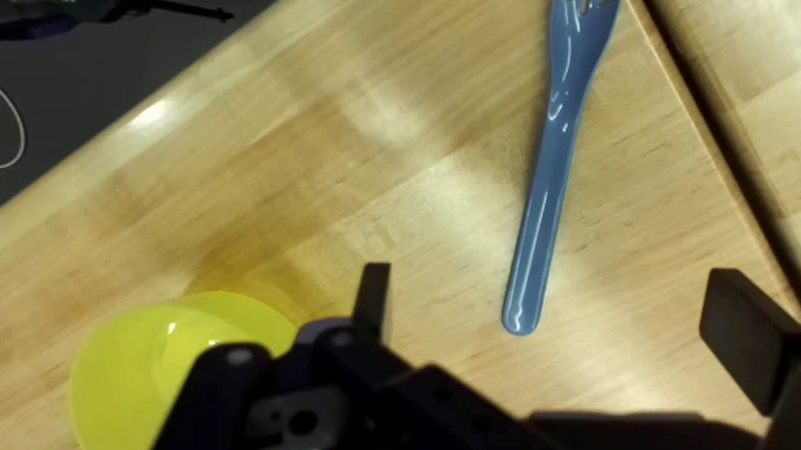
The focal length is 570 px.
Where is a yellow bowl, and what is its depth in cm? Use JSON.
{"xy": [124, 392], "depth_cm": 29.3}
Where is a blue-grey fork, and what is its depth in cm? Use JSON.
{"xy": [558, 150], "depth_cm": 24.3}
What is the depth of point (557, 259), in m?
0.261
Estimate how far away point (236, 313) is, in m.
0.254
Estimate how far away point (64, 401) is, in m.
0.333
